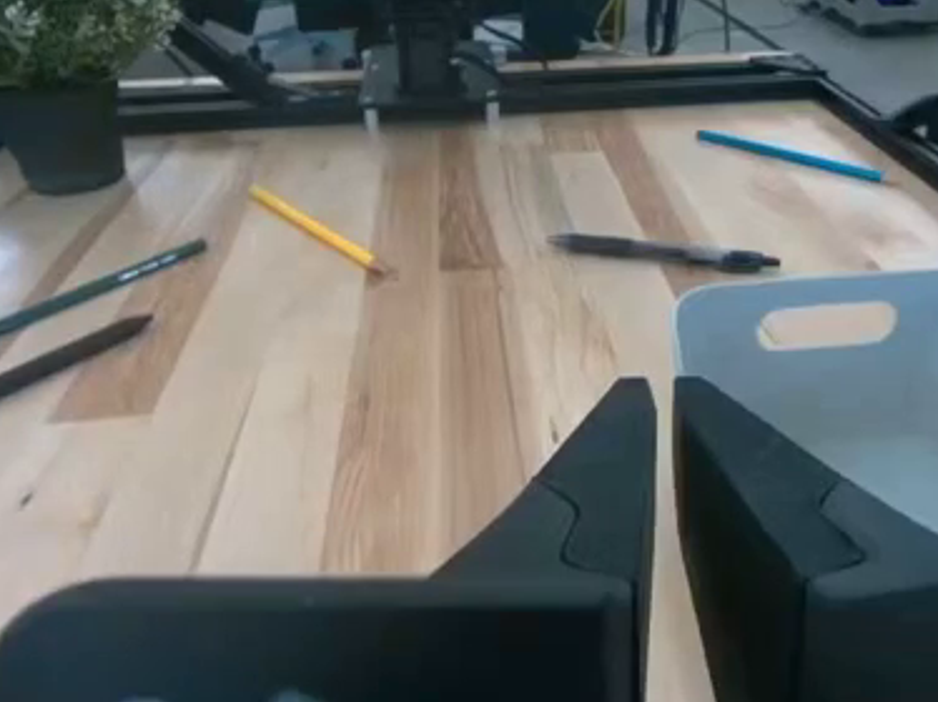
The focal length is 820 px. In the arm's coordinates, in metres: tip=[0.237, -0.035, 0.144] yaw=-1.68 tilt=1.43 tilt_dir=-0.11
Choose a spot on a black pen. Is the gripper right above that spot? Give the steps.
Black pen: pixel (738, 261)
Going straight down, the gripper lands: below the image
Gap right in the image: about 0.088 m
Gap up in the image: about 0.345 m
Image right, in the arm's axes = (cos(yaw), sin(yaw)) = (cos(-1.68), sin(-1.68)) = (-0.109, -0.994)
Image up, in the arm's axes = (-sin(yaw), cos(yaw)) = (0.994, -0.109)
Move = gap right * image right + gap up * image up = 0.088 * (-0.109, -0.994) + 0.345 * (0.994, -0.109) = (0.333, -0.125) m
Goal = tip + move = (0.237, -0.035) + (0.333, -0.125) = (0.570, -0.160) m
Length of the move = sqrt(0.333^2 + (-0.125)^2) = 0.356 m
Lined up (within 0.02 m)? 0.356 >= 0.02, so no
